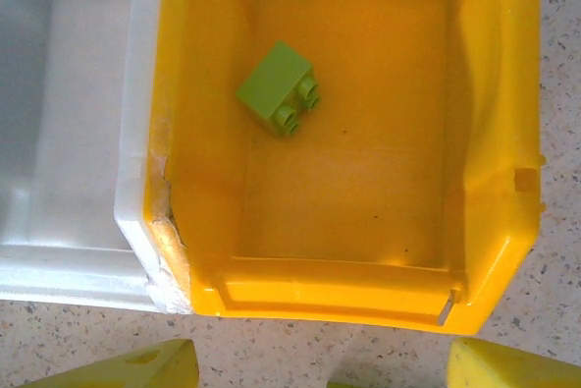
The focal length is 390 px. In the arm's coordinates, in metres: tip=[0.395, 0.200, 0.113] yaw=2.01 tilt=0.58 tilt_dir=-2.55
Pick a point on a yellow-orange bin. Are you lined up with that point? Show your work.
Yellow-orange bin: pixel (334, 296)
Where the gripper would land: (336, 318)
Offset right in the image: about -0.001 m
Offset up in the image: about 0.009 m
Image right, in the arm's axes = (cos(yaw), sin(yaw)) = (cos(2.01), sin(2.01)) = (-0.425, 0.905)
Image up, in the arm's axes = (-sin(yaw), cos(yaw)) = (-0.905, -0.425)
Move = offset right * image right + offset up * image up = -0.001 * (-0.425, 0.905) + 0.009 * (-0.905, -0.425) = (-0.008, -0.005) m
New position = tip + move = (0.395, 0.200) + (-0.008, -0.005) = (0.387, 0.195) m
Distance to move = sqrt((-0.008)^2 + (-0.005)^2) = 0.009 m
Lined up (within 0.02 m)? 0.009 < 0.02, so yes
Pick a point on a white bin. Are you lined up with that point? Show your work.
White bin: pixel (70, 261)
Where the gripper would land: (336, 318)
Offset right in the image: about -0.114 m
Offset up in the image: about 0.024 m
Image right, in the arm's axes = (cos(yaw), sin(yaw)) = (cos(2.01), sin(2.01)) = (-0.425, 0.905)
Image up, in the arm's axes = (-sin(yaw), cos(yaw)) = (-0.905, -0.425)
Move = offset right * image right + offset up * image up = -0.114 * (-0.425, 0.905) + 0.024 * (-0.905, -0.425) = (0.027, -0.113) m
New position = tip + move = (0.395, 0.200) + (0.027, -0.113) = (0.422, 0.087) m
Distance to move = sqrt(0.027^2 + (-0.113)^2) = 0.116 m
Lined up (within 0.02 m)? 0.116 >= 0.02, so no
